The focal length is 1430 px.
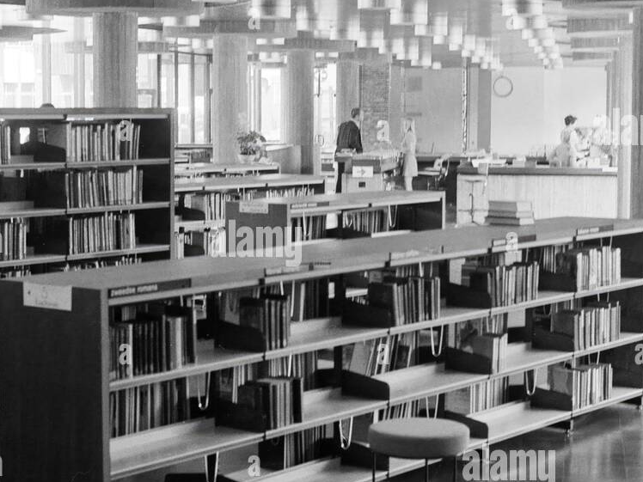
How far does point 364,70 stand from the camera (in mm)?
46798

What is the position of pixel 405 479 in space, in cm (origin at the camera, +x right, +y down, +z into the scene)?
(52, 149, 891)

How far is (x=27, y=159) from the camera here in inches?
429

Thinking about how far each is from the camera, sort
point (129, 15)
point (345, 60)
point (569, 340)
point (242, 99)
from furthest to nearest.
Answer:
point (345, 60) → point (242, 99) → point (129, 15) → point (569, 340)

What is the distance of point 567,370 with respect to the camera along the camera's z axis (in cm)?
1037

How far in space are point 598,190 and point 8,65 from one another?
1452cm

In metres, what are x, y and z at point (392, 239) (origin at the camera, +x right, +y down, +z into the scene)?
(0.46, -0.01, 9.25)

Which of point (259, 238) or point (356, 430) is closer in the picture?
point (356, 430)

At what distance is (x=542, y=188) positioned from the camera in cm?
2696

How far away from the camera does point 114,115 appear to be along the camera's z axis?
453 inches

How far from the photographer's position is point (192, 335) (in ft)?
23.6

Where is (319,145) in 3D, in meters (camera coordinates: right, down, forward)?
(-0.04, -1.75, 26.48)

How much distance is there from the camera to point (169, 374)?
23.0ft

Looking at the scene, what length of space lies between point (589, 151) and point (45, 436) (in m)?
25.3

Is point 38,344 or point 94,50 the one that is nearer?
point 38,344

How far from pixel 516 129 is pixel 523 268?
36740mm

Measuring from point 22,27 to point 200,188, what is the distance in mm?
10882

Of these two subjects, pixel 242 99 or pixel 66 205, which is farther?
pixel 242 99

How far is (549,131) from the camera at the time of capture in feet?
149

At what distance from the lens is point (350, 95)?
134ft

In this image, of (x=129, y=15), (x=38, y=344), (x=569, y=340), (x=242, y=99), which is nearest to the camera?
(x=38, y=344)

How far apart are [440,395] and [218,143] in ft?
57.7

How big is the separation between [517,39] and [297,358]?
75.0ft
